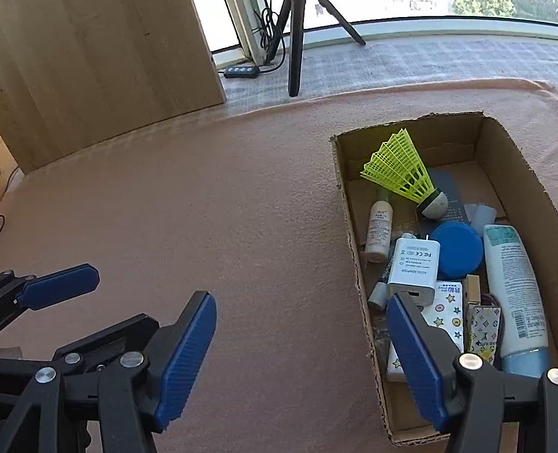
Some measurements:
The table at (220,227) lies at roughly 34.1 cm from the camera.
Out of the small beige bottle at (378,232) and the wooden clothespin at (473,290), closest to the camera is the wooden clothespin.
The straight-line distance between the upright wooden board at (91,31) and the white charger adapter at (412,271) is 55.4 cm.
The camera sees the open cardboard box at (550,238) at a depth of 18.9 cm.
The range from the camera to the round blue lid at (458,249) is 23.2 cm.
Along the camera's viewing axis, the black tripod at (298,27) is 39.1 cm out.
